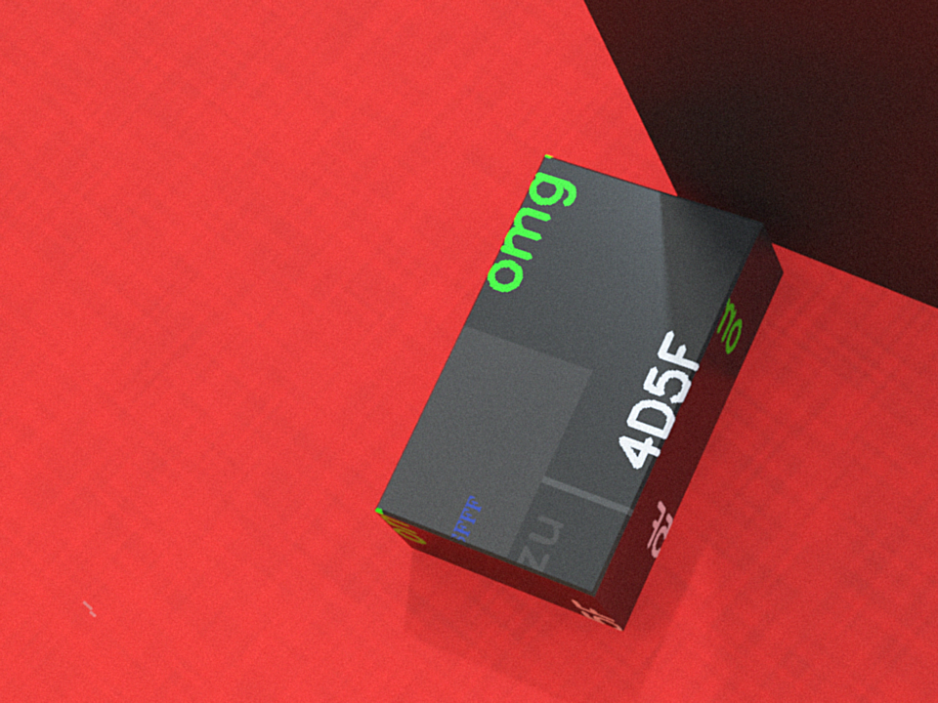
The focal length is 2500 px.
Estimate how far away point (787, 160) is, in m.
0.544
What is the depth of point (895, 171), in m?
0.518
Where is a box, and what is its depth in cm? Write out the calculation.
Pixel: (583, 390)
Edge pixels: (494, 580), (667, 193)
Size in pixels = √((667 - 494)² + (580 - 193)²) = 424 px
Real size ≈ 9.8 cm
Distance = focal length · real size / size in pixels = 2500 · 9.8 / 424 = 57.8 cm
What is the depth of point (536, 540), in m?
0.557
